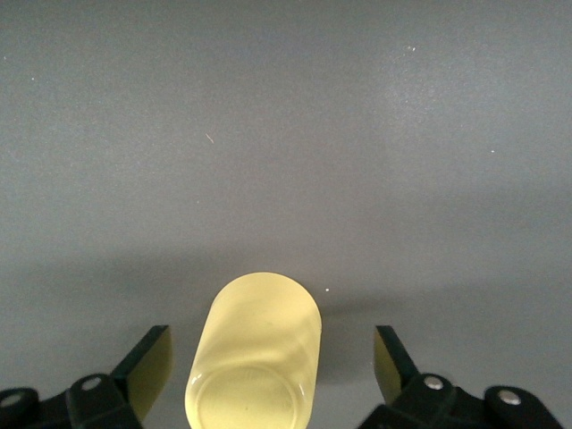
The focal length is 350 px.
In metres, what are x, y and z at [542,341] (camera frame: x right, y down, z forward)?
(0.173, 0.086, 0.234)

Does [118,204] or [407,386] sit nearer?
[407,386]

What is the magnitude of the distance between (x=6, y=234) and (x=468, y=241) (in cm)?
30.0

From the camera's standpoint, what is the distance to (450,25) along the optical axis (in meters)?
0.21

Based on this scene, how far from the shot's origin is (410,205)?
0.726 feet

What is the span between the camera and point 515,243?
0.739ft

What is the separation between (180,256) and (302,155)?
0.10m

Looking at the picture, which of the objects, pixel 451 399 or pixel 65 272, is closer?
pixel 451 399

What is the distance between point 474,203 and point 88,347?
0.896 ft

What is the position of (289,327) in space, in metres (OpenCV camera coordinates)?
(0.000, 0.053, 0.164)

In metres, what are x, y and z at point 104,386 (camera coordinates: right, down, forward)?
(-0.057, 0.053, 0.106)

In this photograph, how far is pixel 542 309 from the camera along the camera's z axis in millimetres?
231

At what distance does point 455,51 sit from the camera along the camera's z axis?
209mm

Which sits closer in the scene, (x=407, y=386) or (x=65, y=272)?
(x=407, y=386)

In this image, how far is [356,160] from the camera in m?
0.22

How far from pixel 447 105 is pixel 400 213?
0.07 metres

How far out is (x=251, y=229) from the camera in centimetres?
22.2

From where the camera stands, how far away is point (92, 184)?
0.716ft

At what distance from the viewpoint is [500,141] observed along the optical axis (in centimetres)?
21.7

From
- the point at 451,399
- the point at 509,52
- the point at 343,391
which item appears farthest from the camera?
the point at 343,391

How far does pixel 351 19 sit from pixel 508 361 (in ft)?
0.81

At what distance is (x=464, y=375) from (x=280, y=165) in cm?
19.1

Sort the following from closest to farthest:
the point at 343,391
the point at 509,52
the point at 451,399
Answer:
the point at 451,399, the point at 509,52, the point at 343,391
